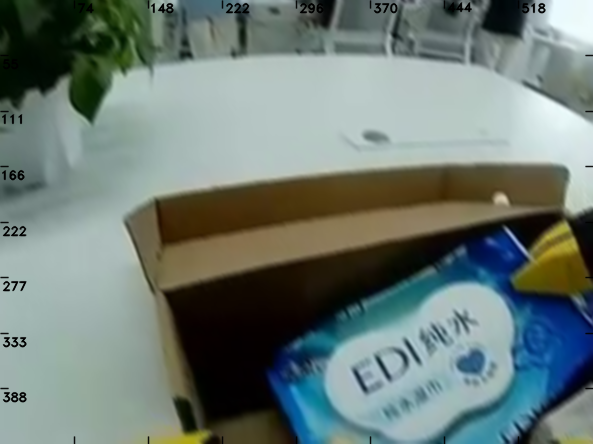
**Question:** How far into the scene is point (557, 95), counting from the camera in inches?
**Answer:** The range from the camera to point (557, 95) is 147.7 inches.

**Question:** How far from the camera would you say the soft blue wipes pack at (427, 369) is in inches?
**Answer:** From the look of it, the soft blue wipes pack at (427, 369) is 7.4 inches from the camera.

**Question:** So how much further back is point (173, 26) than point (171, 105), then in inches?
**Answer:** Depth-wise, point (173, 26) exceeds point (171, 105) by 76.5 inches.

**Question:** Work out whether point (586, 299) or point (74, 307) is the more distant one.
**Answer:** As for point (586, 299) and point (74, 307), the farther away is point (74, 307).

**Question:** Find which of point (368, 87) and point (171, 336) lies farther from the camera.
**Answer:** Between point (368, 87) and point (171, 336), the one lying at greater depth is point (368, 87).

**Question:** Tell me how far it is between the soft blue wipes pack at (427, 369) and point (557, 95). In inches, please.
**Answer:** A string stretched from the soft blue wipes pack at (427, 369) to point (557, 95) would measure 188.2 inches.

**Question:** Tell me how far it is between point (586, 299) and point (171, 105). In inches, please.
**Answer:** The actual distance between point (586, 299) and point (171, 105) is close to 26.9 inches.

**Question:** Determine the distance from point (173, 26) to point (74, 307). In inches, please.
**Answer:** Measured point to point, point (173, 26) and point (74, 307) are 112.5 inches apart.

